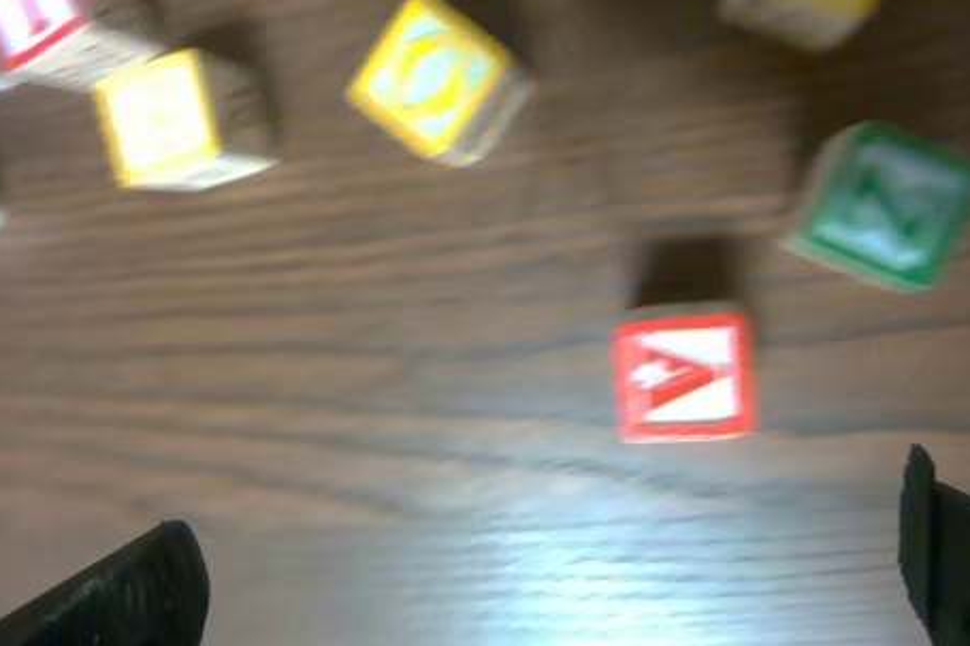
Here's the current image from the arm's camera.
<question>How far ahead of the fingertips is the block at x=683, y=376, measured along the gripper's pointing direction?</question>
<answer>about 7.3 cm</answer>
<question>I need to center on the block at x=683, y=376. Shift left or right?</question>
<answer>right</answer>
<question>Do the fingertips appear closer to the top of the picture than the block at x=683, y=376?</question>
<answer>no</answer>
